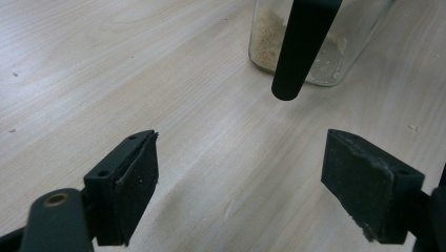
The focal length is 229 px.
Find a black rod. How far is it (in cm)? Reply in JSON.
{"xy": [299, 47], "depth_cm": 10.6}
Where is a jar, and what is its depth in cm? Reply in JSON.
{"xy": [327, 58], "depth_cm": 14.3}
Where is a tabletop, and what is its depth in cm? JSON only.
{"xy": [106, 68], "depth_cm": 16.8}
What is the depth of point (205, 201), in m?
0.117
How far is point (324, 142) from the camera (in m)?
0.139
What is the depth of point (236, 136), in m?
0.140
